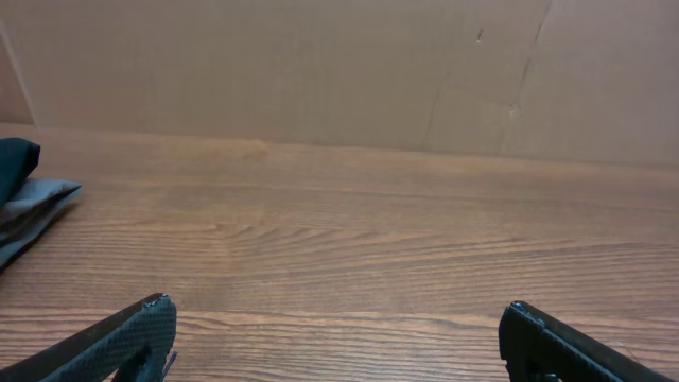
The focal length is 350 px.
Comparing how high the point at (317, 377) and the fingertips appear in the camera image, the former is lower.
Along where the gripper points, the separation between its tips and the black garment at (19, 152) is 23 cm.
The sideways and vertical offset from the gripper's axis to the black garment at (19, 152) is 30 cm to the left and 4 cm down.
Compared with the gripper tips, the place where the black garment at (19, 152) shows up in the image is higher.
